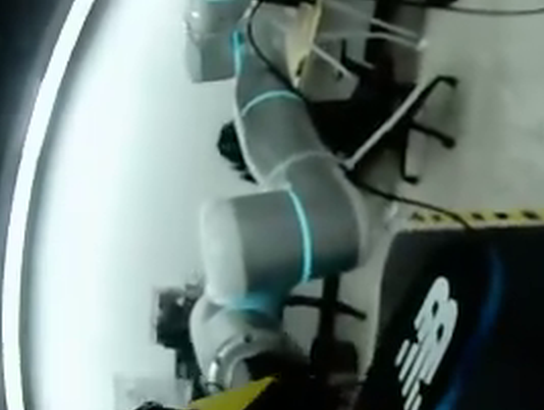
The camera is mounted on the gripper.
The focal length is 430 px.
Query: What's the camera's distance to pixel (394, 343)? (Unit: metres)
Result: It's about 0.183 m away.
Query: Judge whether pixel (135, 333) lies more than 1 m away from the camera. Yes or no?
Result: yes
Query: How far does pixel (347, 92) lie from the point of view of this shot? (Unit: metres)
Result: About 2.967 m.
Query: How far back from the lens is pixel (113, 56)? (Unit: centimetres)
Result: 312.7 cm or so.
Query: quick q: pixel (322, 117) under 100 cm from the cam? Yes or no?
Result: no
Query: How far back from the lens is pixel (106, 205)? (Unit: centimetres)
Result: Looks like 305.2 cm.
